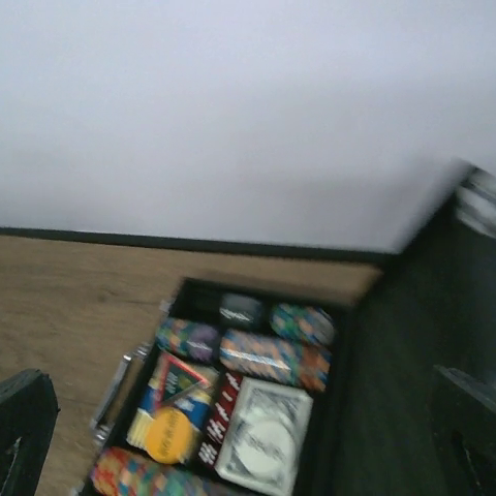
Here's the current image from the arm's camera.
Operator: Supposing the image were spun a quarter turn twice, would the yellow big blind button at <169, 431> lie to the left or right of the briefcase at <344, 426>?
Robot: right
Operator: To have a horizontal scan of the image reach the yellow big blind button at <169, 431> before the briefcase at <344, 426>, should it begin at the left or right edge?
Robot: left
